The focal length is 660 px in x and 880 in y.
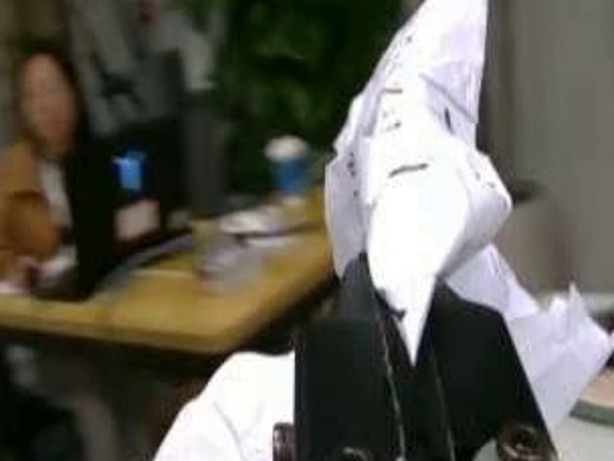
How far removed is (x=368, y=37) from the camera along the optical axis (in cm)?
255.6

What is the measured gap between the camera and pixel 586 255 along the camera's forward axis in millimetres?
2470

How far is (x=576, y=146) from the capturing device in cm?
242.9

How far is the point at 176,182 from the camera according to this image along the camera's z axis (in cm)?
162.5

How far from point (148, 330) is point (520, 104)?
182.1 cm

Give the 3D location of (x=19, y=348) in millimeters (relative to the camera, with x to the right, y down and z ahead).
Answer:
(-815, 253, 1854)

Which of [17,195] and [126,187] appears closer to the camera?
[126,187]

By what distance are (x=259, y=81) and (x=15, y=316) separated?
1.26 m

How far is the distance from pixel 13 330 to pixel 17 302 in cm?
5.6

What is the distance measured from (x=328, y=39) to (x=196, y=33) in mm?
683

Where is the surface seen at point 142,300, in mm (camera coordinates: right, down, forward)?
(-335, 108, 1347)

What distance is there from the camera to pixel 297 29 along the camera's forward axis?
2.44 metres

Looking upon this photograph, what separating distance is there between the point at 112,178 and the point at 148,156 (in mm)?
108

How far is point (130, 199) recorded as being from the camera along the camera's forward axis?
151.7 cm

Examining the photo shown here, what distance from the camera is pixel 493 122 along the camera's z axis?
8.171 feet

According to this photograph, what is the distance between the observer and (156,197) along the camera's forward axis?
1576 mm

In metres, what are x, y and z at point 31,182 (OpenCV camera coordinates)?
(-0.803, -0.102, 1.934)

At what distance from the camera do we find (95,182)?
4.722 ft

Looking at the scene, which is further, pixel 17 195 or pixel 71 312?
pixel 17 195

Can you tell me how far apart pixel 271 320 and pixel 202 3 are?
1739 millimetres
